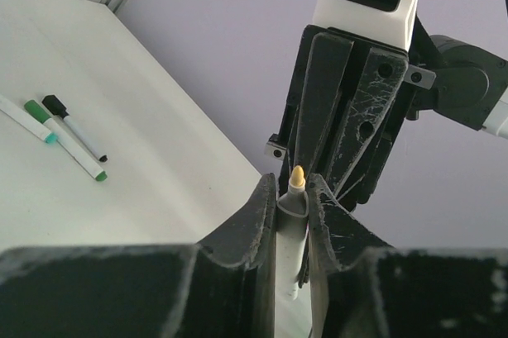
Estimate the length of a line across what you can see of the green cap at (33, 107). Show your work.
Real span ≈ 3.0 cm
Opposite edges: (27, 101), (45, 120)
Span in the image = √((45 - 27)² + (120 - 101)²) = 26 px
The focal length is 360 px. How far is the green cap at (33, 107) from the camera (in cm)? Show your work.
Depth = focal length · real span / span in the image = 360 · 3.0 / 26 = 41.5 cm
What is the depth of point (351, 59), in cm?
19.6
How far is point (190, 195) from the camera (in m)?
0.507
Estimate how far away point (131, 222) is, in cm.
39.9
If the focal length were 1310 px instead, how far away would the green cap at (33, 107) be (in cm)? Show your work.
Depth = focal length · real span / span in the image = 1310 · 3.0 / 26 = 151.2 cm
